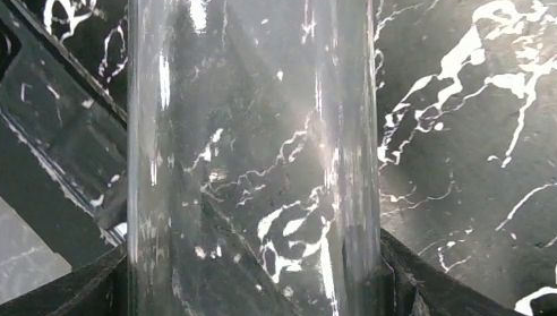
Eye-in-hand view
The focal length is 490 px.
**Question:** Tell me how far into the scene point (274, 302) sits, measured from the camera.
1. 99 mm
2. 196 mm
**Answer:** 1.

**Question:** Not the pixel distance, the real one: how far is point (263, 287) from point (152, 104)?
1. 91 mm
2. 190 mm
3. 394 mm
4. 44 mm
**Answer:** 4.

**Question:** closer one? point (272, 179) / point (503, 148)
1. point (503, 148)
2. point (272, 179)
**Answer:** 2.

